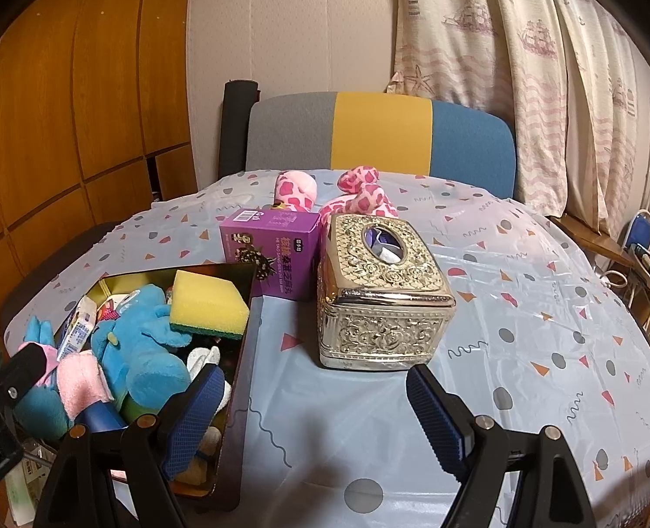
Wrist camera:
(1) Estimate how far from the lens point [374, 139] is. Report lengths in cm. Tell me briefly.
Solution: That's 90.4 cm.
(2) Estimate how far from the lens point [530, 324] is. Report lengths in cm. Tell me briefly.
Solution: That's 31.1 cm.
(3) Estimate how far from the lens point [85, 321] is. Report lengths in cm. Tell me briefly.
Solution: That's 18.5 cm.
